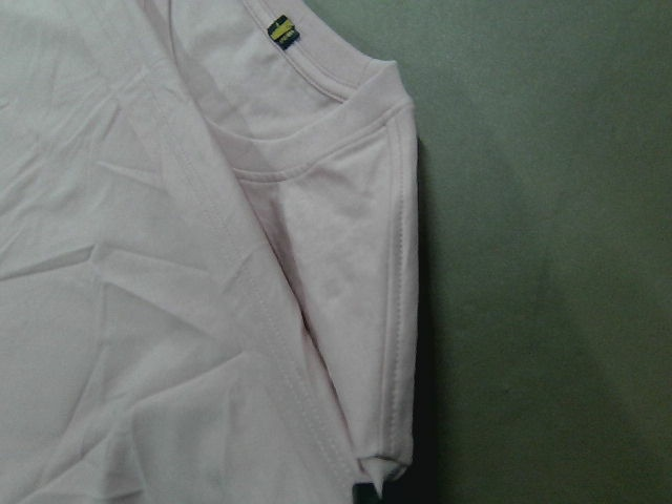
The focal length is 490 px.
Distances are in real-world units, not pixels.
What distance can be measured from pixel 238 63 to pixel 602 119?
16.8cm

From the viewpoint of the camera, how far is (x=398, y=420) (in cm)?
16.9

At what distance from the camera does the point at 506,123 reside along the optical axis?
204 mm

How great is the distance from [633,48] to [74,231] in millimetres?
276

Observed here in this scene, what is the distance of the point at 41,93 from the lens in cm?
27.8

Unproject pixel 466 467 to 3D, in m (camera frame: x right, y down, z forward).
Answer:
(0.051, 0.085, 0.190)

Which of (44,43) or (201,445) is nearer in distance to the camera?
(201,445)

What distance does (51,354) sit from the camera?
0.252 metres

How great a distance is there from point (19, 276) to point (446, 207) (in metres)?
0.230

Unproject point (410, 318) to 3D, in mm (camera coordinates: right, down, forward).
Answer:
(27, 26, 184)

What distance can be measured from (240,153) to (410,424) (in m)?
0.145

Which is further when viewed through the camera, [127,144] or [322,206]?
[127,144]

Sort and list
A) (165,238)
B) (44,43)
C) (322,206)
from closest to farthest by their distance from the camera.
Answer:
1. (322,206)
2. (165,238)
3. (44,43)

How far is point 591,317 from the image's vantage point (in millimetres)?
185

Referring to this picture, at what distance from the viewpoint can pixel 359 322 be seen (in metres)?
0.194

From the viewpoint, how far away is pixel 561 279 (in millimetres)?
190

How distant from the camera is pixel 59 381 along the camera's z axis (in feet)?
0.814

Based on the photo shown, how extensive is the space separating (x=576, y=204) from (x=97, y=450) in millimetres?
244

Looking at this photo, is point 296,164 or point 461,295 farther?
point 296,164

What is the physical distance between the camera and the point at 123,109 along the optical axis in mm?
257

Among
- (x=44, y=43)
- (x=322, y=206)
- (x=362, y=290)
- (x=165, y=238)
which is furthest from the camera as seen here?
(x=44, y=43)

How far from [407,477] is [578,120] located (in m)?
0.160

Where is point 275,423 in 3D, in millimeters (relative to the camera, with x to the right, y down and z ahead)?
(-27, 75, 211)
